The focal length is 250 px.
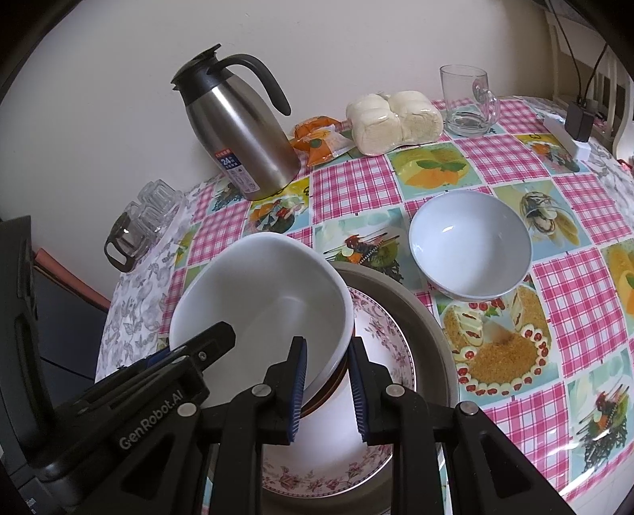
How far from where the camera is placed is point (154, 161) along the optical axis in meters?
0.537

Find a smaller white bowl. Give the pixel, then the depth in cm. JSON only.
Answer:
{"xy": [470, 245], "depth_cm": 21.2}

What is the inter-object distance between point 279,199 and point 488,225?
1.021 feet

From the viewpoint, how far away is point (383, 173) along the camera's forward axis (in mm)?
332

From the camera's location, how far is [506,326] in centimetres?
17.1

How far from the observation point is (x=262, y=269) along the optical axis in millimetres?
168

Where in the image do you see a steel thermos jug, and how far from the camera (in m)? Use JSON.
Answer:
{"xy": [238, 125], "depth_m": 0.317}

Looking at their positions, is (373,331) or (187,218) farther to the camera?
(187,218)

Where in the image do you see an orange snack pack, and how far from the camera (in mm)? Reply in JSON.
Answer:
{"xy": [322, 141], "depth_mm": 376}

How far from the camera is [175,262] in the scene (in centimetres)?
43.1

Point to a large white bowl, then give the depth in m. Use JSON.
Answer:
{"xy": [262, 301], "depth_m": 0.180}

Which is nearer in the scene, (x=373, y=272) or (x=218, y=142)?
(x=373, y=272)

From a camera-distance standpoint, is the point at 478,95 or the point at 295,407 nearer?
the point at 295,407

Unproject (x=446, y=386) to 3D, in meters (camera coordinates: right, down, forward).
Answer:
(0.082, 0.080, 0.125)

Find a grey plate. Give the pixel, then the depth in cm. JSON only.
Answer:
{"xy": [430, 325], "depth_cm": 15.1}

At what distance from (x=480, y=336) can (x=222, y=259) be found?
22.3 centimetres

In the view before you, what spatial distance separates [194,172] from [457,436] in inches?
27.99

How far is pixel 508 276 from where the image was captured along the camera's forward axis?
0.536ft

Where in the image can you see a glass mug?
(468,101)

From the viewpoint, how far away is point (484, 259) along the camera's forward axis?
201 mm

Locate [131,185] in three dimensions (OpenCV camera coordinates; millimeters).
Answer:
(-572, -236, 580)

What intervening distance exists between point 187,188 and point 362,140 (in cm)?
52.1

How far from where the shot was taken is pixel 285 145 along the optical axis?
38.8 cm
